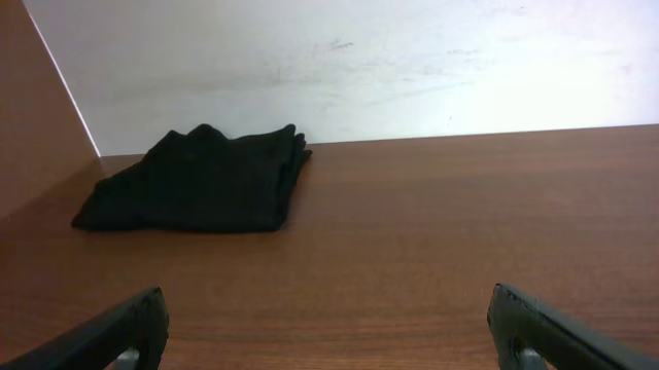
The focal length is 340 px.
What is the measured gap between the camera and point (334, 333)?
28.2 cm

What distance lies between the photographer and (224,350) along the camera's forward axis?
0.279 m

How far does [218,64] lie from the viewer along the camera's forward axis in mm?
571

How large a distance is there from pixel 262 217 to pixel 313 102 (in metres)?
0.265

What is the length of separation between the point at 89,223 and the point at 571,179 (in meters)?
0.650

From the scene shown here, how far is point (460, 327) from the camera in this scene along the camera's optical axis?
0.275 metres

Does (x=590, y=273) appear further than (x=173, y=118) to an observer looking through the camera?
No

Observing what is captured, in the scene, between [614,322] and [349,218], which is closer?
[614,322]

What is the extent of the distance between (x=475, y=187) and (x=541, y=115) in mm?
241

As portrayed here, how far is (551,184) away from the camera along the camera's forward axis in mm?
440

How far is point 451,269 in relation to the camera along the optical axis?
13.01 inches

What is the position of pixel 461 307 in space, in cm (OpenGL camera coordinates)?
(11.4, -10.7, -29.1)

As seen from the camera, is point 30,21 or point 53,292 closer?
point 53,292

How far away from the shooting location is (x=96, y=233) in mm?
451

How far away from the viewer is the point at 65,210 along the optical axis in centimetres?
51.8

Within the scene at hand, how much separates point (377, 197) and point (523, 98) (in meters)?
0.325

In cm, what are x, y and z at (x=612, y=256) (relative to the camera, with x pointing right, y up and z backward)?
(27.5, -6.9, -32.3)

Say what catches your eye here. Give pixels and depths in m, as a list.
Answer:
- white wall (360, 62): 0.549 m
